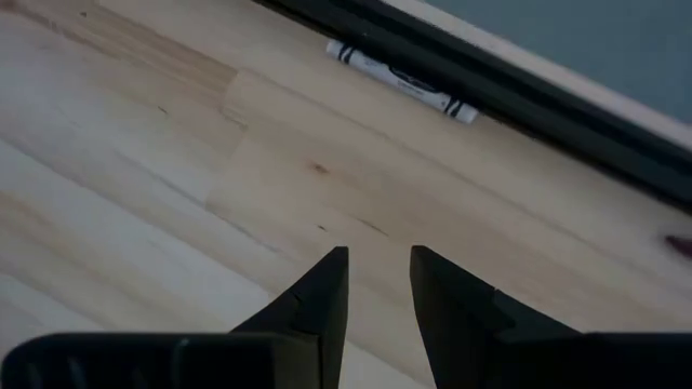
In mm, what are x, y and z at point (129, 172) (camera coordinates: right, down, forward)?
(-119, -13, 188)

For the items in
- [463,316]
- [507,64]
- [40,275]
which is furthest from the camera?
[40,275]

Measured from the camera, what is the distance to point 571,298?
16.7 centimetres

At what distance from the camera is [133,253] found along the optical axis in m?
0.182

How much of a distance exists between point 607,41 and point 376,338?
19.4 centimetres

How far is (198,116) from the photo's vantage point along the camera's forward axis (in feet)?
0.622

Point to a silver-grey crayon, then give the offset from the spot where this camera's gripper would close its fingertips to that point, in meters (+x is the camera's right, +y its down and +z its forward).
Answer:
[402,74], offset (0.016, -0.081, 0.070)

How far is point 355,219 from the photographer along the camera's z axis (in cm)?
17.8

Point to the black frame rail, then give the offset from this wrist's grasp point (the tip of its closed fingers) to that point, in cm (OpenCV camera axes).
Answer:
(542, 103), offset (7.9, -6.2, 5.4)

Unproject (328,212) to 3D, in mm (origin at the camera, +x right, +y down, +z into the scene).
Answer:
(-11, 8, 179)

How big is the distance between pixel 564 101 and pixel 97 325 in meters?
0.254

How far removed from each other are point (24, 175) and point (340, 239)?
0.583ft

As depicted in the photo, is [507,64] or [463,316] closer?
[463,316]

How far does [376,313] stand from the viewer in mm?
172

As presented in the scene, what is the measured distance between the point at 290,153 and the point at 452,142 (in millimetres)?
84

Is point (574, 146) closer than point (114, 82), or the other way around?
point (574, 146)

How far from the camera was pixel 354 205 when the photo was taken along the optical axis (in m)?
0.179

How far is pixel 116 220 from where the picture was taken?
0.607ft

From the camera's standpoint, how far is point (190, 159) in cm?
18.7
